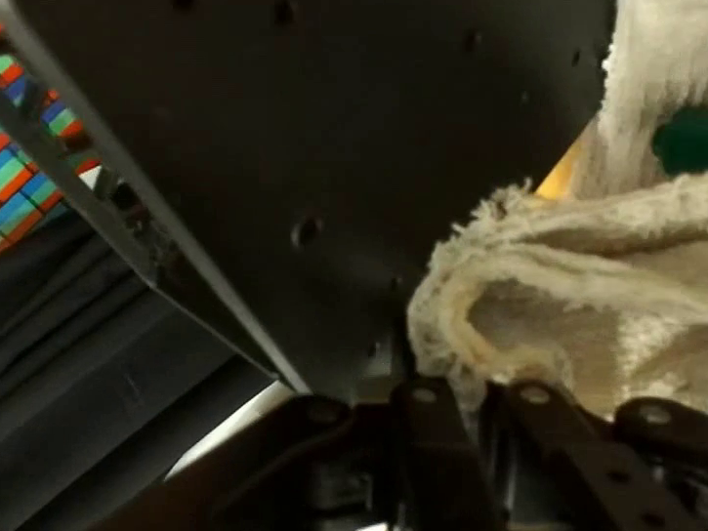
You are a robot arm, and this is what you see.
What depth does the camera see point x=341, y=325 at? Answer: About 15.2cm.
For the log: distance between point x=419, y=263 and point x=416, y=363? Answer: Just about 2.9cm.
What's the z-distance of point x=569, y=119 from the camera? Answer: Approximately 19.7cm.
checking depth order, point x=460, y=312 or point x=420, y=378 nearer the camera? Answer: Point x=420, y=378 is nearer the lens.
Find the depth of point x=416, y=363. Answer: That's 14.5cm.
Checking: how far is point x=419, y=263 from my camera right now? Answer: Depth: 16.6cm.
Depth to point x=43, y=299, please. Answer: The camera is 64.3cm from point x=43, y=299.
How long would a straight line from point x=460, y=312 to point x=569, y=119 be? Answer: About 7.4cm.
